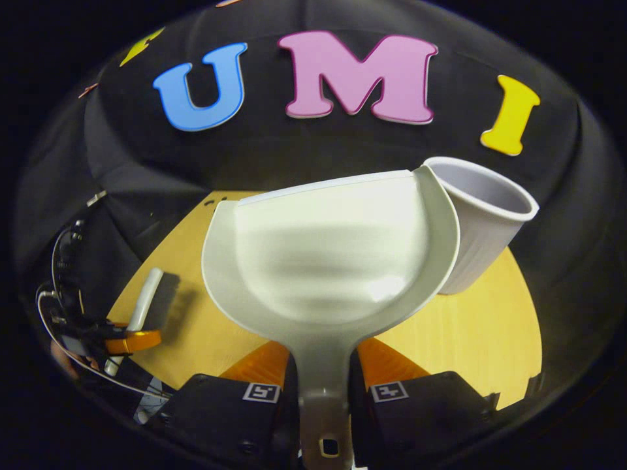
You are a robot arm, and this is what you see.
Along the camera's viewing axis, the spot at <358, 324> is 5.0 inches out.
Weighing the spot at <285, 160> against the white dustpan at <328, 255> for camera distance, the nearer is the white dustpan at <328, 255>.
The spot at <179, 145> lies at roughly 16.2 inches from the camera.
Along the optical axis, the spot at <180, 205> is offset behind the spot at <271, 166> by 6.0 inches.
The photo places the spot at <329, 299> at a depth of 5.8 inches.
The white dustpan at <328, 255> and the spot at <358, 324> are 2.5 inches apart.
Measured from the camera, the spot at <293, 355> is 3.9 inches away.
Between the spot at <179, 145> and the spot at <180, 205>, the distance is 10.0 inches.
